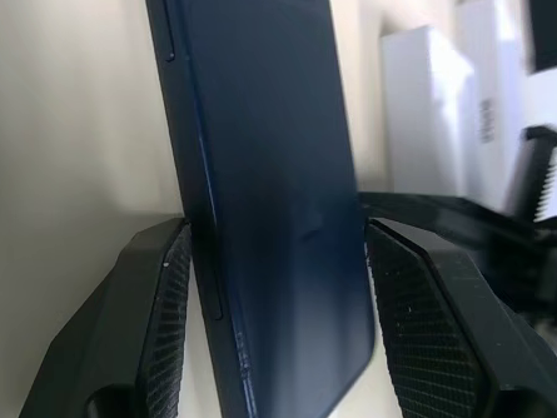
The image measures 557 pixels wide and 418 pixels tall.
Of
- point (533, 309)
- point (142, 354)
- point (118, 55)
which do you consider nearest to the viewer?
point (142, 354)

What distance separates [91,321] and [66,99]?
0.04 metres

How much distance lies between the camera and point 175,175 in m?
0.10

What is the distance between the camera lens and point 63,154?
0.260 ft

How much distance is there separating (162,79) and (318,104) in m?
0.05

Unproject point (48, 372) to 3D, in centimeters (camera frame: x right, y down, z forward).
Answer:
(-3.0, 2.1, 6.2)

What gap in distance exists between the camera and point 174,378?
81mm

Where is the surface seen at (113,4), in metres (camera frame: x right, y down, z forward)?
(-0.030, -0.038, 0.087)

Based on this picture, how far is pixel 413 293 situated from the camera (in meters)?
0.08

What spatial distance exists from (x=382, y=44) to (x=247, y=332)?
0.484ft

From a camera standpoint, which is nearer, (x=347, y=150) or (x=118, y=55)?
(x=118, y=55)

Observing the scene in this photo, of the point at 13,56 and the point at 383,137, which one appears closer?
the point at 13,56

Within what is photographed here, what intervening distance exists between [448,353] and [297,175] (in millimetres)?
65

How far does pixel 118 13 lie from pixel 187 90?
0.063 ft

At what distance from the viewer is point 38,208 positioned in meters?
0.07

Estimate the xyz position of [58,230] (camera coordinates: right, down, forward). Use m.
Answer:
(-0.036, 0.004, 0.078)

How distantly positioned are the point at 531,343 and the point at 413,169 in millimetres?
148

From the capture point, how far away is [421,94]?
201 mm

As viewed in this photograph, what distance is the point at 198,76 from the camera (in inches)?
3.83

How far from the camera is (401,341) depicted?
0.09 metres

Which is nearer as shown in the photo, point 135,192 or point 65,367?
point 65,367

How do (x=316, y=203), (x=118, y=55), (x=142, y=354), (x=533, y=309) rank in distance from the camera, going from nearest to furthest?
(x=142, y=354) → (x=118, y=55) → (x=316, y=203) → (x=533, y=309)

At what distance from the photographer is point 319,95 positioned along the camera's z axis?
0.453ft
